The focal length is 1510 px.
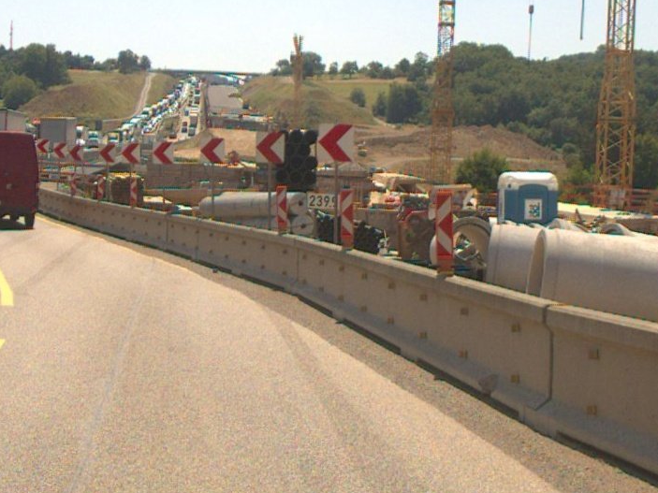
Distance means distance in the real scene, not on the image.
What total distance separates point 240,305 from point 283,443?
35.1 feet

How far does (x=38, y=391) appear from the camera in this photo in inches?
448

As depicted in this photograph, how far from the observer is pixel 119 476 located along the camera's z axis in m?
8.11

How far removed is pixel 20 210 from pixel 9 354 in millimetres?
28986

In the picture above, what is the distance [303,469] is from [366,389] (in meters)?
3.43

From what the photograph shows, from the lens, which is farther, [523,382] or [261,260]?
[261,260]

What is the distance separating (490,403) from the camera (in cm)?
1123

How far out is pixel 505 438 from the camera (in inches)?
381

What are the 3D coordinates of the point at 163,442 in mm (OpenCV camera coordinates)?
(-1025, 1154, 9327)

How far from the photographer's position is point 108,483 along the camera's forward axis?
7.98 metres

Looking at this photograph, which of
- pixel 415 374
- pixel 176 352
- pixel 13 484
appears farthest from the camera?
pixel 176 352

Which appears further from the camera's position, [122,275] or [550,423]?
[122,275]

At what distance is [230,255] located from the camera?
26.9m

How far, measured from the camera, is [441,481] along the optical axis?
830cm

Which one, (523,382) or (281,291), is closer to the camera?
(523,382)

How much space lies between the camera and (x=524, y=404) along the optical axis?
1054 centimetres

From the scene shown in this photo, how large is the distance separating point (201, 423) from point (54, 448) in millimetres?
1332

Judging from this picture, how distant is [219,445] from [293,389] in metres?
2.71

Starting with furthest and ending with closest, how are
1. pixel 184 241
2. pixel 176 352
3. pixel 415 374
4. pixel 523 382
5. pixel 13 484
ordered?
pixel 184 241
pixel 176 352
pixel 415 374
pixel 523 382
pixel 13 484

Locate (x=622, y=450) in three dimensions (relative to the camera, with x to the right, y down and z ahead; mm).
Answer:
(1678, 1117, 8932)

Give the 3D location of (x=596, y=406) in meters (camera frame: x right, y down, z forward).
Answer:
(1.61, 0.92, 9.35)

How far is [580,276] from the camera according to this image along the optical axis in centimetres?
1629

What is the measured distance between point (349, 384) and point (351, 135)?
945 centimetres
